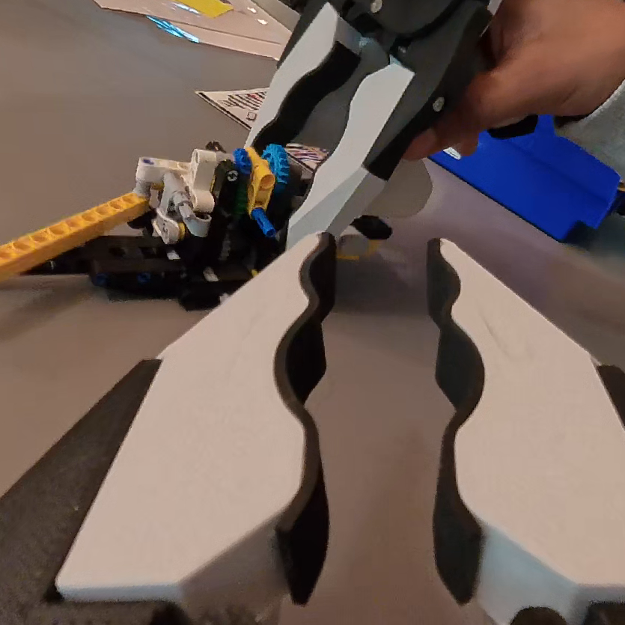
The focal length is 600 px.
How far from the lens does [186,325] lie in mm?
255

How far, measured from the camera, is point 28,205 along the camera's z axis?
284 mm

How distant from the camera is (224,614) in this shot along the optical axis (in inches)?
2.46

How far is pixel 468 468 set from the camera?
0.07m

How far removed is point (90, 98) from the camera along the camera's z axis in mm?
388
